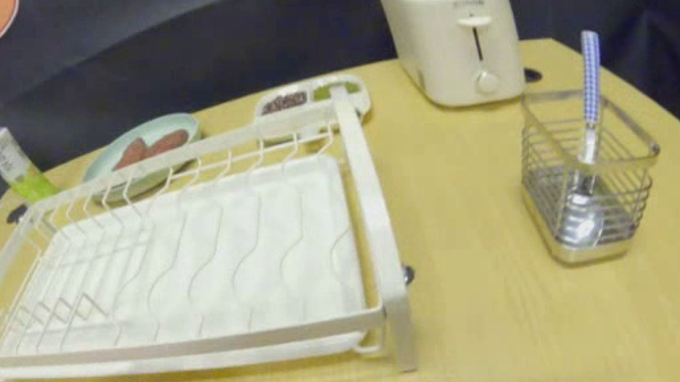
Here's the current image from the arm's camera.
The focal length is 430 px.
Measured from the camera, point (193, 57) is 28.7 in away.
As for point (532, 15) and point (294, 196), the farther away is point (532, 15).
Straight-line distance, point (532, 15) to point (249, 239): 31.0 in.
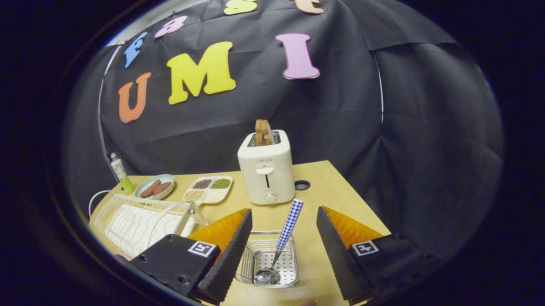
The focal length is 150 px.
Measured from the camera, point (196, 186) is 18.8 in away.
As for point (383, 182) and the toaster at (266, 169), the farther away is point (383, 182).
Straight-line distance, the toaster at (266, 169) to point (196, 186): 12.7 in.
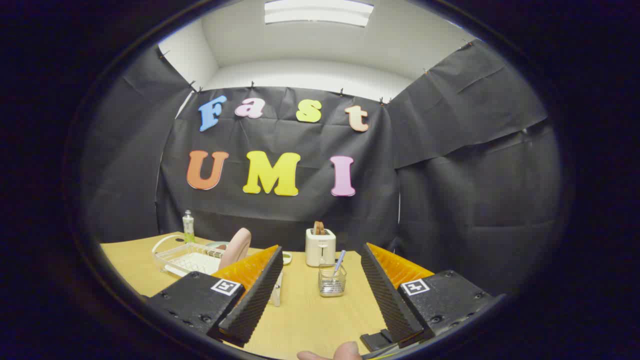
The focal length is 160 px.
Measured from the camera, the white toaster at (320, 247) is 24.1 in away.
As for point (296, 219) and the spoon at (340, 261), the farther away is point (296, 219).
Straight-line distance, point (205, 174) to the spoon at (340, 261): 39.8 in.
